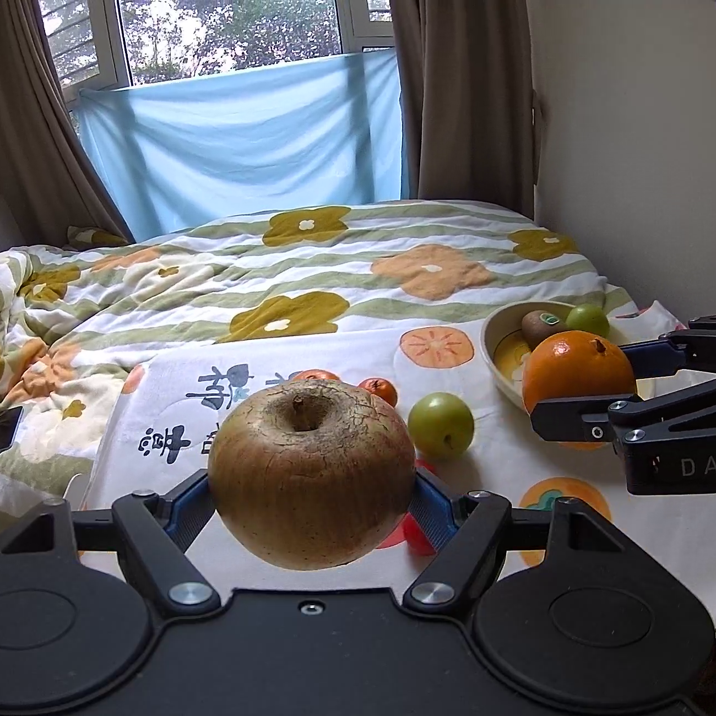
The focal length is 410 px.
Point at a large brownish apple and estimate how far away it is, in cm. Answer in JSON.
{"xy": [311, 463], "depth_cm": 11.3}
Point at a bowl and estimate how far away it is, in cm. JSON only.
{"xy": [504, 346], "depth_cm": 41.3}
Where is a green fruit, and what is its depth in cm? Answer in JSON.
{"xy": [439, 421], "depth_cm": 30.5}
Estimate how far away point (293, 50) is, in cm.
120.7
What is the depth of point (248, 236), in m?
1.24
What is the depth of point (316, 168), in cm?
150.5
